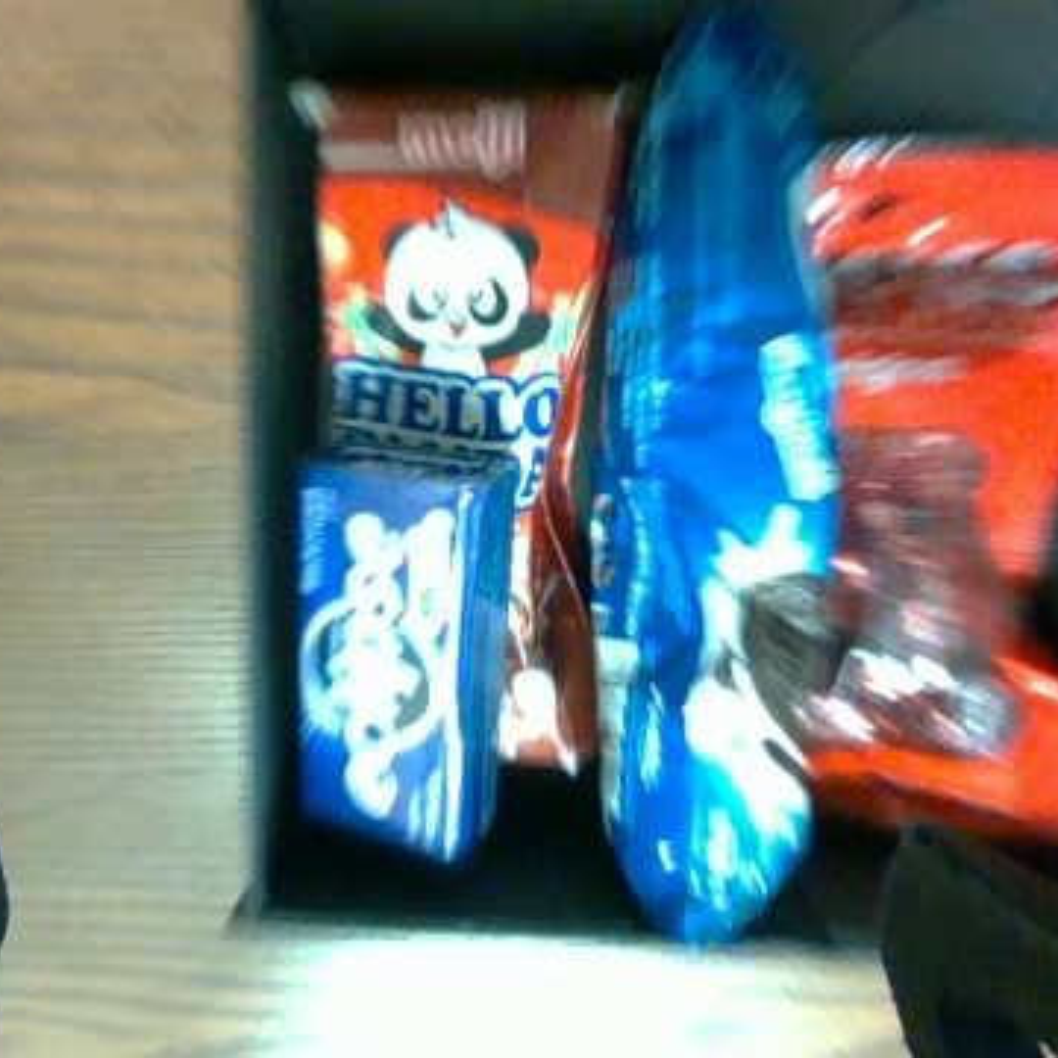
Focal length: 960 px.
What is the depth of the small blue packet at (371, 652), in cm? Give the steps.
True size: about 3.9 cm
Edges: (301, 648), (501, 661)
Size in the image = sqrt((501 - 301)^2 + (661 - 648)^2) = 200 px
Distance = focal length * true size / size in the image = 960 * 3.9 / 200 = 18.7 cm
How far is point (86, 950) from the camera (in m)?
0.28
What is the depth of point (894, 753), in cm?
20.3
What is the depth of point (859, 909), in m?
0.19
